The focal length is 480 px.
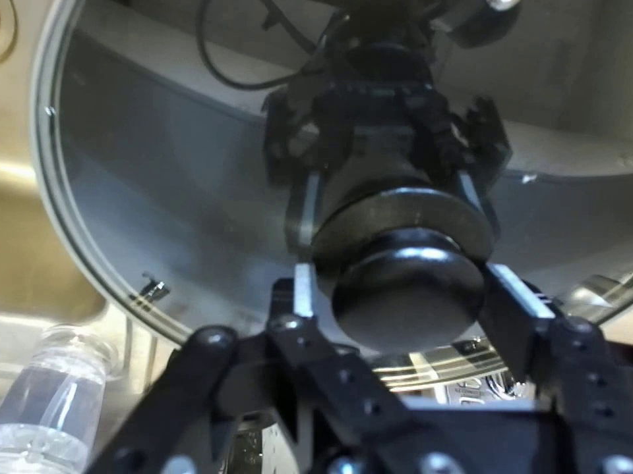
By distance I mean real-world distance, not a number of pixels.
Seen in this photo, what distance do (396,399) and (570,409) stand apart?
0.031m

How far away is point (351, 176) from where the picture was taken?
17.4cm

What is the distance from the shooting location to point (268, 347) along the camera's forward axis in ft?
0.396

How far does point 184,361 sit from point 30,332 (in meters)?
0.382

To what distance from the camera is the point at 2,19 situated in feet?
1.406

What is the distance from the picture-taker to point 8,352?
0.429 metres

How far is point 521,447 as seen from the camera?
0.284 ft

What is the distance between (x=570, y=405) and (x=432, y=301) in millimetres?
67

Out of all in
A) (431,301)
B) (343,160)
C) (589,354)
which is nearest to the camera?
(589,354)

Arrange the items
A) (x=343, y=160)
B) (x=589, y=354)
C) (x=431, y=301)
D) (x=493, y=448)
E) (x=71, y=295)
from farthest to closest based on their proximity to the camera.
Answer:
(x=71, y=295) > (x=343, y=160) > (x=431, y=301) > (x=589, y=354) > (x=493, y=448)

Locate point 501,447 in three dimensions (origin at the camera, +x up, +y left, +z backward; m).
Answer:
(-0.038, -0.033, -0.087)

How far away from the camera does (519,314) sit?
0.140 metres

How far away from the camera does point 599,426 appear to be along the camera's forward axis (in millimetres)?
83

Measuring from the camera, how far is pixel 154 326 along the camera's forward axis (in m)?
0.202

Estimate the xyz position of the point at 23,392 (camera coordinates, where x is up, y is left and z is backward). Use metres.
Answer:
(-0.118, 0.223, -0.364)

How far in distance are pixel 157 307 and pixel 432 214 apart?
0.388ft

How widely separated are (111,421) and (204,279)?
0.374 meters

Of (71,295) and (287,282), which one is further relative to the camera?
(71,295)

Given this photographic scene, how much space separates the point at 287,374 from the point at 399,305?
0.058 m

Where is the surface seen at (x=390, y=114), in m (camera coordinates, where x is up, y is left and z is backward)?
(0.043, -0.026, -0.172)

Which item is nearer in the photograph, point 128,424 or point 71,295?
point 128,424

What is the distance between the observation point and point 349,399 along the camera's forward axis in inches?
3.53

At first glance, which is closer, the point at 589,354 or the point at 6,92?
the point at 589,354
